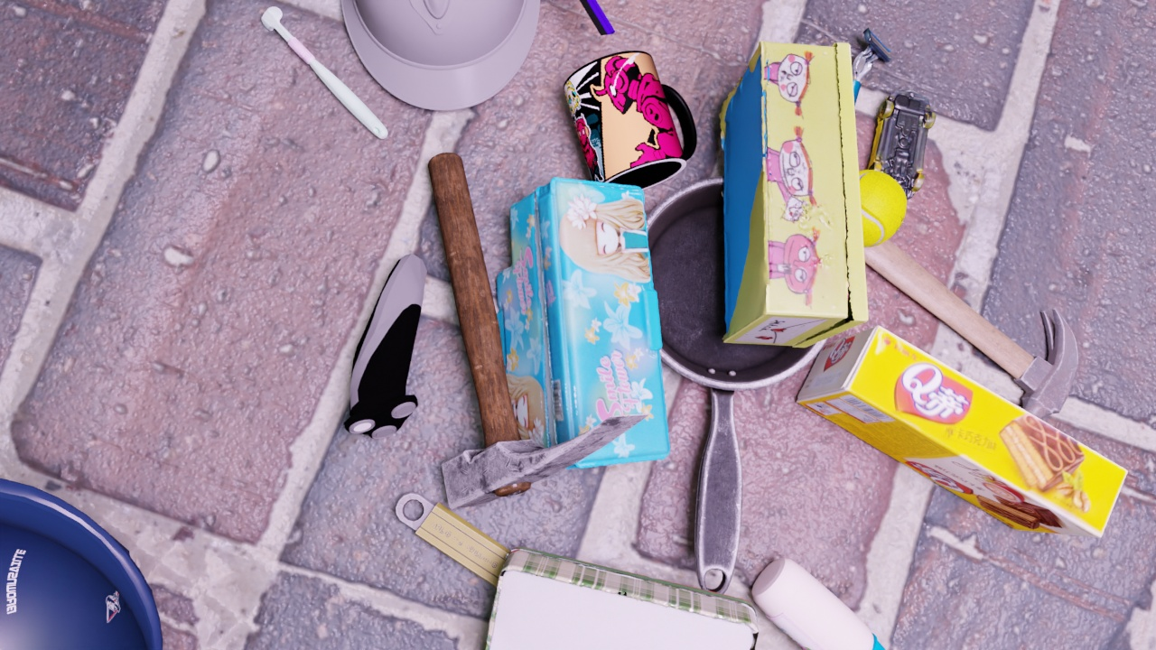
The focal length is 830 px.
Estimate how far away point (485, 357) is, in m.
0.639
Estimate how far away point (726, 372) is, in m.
0.681
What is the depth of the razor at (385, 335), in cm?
69.6
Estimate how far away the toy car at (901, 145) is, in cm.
76.1
